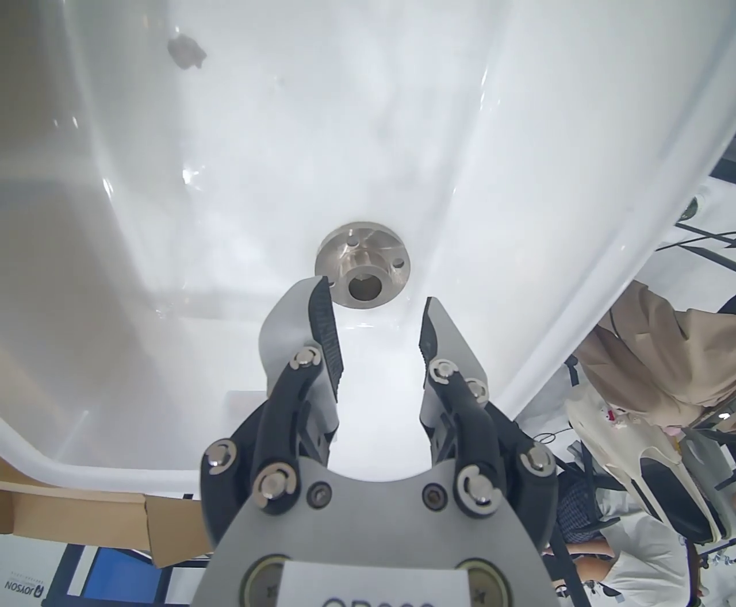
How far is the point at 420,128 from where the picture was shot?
0.410 ft

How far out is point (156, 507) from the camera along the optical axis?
9.03 inches

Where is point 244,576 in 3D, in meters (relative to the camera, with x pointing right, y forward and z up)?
(-0.023, 0.048, -0.051)

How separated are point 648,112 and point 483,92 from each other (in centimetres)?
8.8

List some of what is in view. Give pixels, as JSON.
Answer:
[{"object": "white bin", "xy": [546, 200]}]

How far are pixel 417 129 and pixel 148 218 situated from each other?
0.14m

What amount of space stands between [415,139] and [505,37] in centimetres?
5.3

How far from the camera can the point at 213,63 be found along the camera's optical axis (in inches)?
3.99

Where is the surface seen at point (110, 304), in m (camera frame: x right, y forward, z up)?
(-0.142, 0.147, 0.001)

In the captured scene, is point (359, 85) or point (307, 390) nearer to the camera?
point (307, 390)

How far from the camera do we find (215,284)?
16.6cm

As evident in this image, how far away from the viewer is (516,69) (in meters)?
0.11

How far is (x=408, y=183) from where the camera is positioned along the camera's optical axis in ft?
0.46

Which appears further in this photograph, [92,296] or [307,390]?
[92,296]

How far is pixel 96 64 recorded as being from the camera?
0.09 metres

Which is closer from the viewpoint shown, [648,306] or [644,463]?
[648,306]

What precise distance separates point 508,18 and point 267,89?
0.10 metres

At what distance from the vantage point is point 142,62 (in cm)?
9.7
